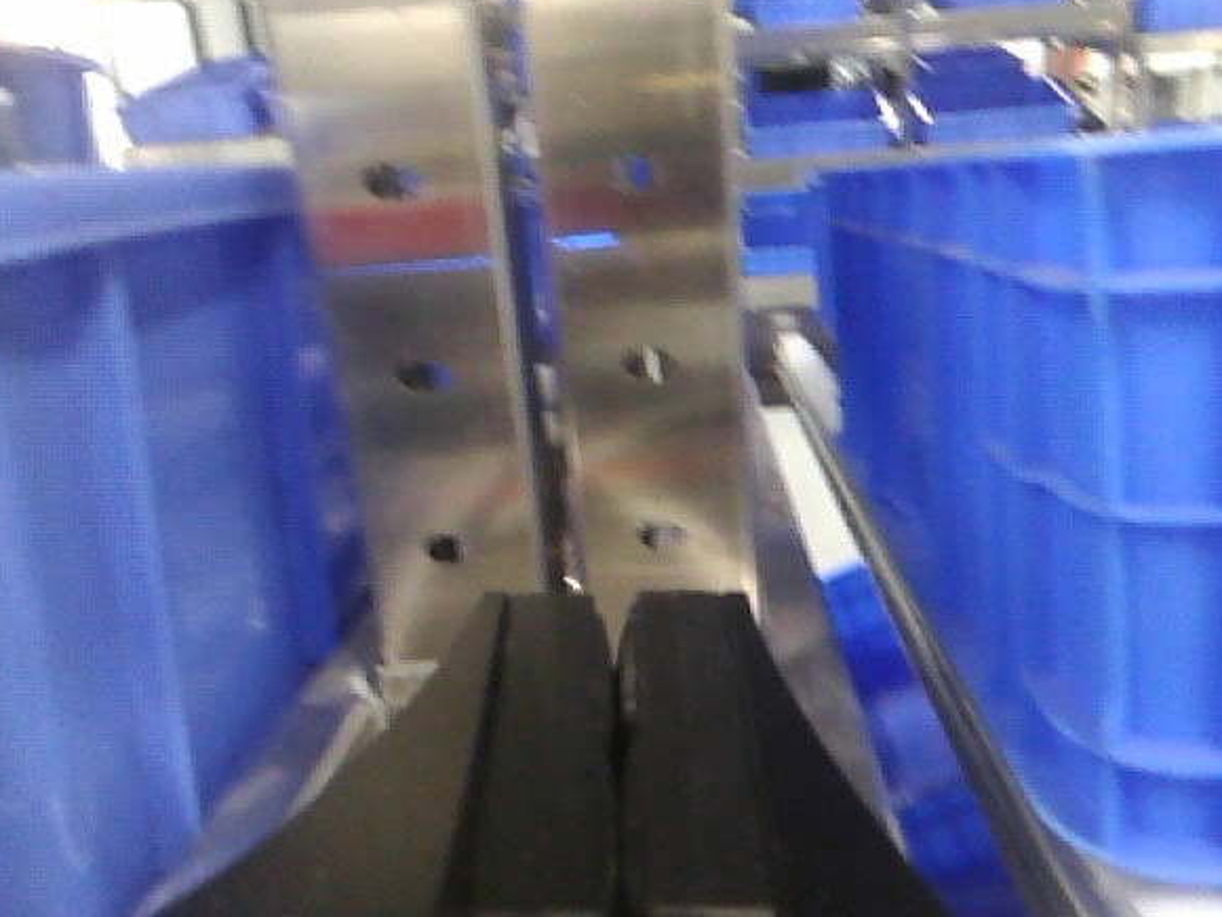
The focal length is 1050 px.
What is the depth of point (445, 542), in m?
0.291
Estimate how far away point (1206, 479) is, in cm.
23.2
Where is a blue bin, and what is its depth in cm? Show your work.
Pixel: (1062, 315)
Endpoints: (1056, 142), (1056, 827)
Size in the image = 827 - 142 = 685 px
Physical size ≈ 16.6 cm
Distance = focal length × physical size / size in the image = 1050 × 16.6 / 685 = 25.4 cm
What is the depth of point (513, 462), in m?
0.283
